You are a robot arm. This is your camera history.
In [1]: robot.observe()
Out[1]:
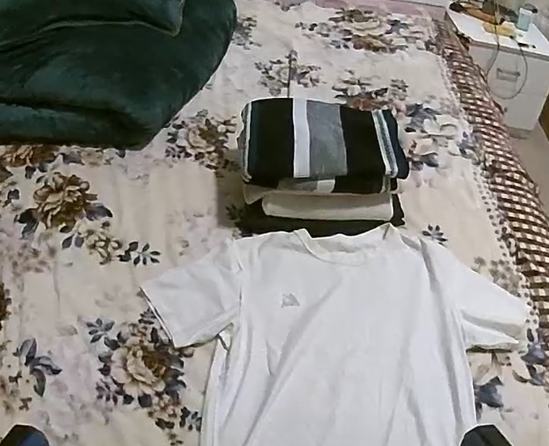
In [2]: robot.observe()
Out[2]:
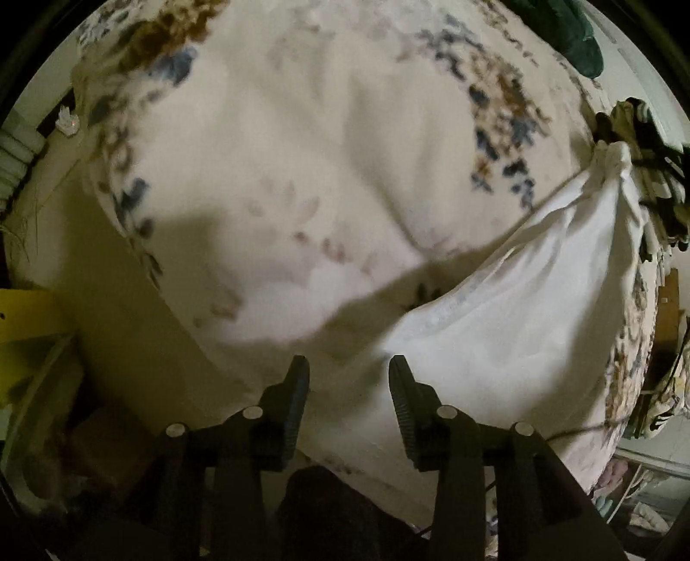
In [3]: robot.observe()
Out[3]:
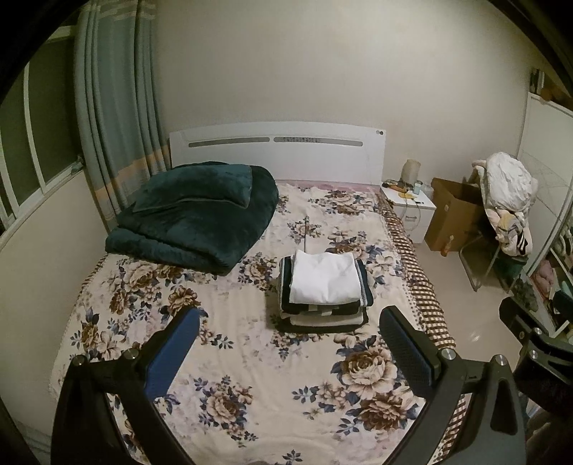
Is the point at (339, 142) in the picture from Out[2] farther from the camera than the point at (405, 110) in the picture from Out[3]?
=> no
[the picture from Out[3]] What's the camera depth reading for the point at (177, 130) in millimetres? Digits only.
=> 1536
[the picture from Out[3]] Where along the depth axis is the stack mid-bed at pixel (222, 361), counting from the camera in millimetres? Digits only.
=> 618
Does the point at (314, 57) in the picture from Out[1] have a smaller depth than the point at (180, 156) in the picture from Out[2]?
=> no
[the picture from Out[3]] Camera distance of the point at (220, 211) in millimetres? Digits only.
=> 1015
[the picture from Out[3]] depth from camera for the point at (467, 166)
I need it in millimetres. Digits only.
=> 1501
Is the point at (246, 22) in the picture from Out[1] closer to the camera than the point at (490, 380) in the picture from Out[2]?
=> no
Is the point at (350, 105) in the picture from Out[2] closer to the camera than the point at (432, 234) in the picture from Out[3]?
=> yes
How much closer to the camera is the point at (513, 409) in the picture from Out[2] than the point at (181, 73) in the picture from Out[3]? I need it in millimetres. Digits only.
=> 1077
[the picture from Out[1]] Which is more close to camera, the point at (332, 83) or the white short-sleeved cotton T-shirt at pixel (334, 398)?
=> white short-sleeved cotton T-shirt at pixel (334, 398)
